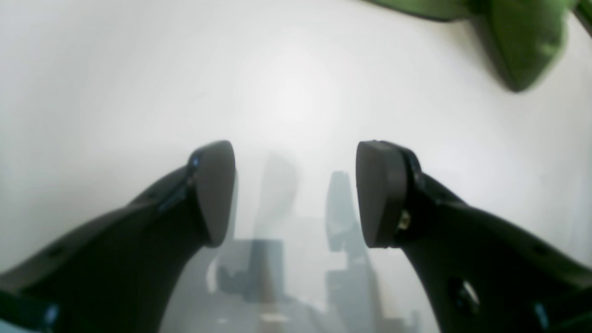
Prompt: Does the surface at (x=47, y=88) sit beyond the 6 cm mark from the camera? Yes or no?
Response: yes

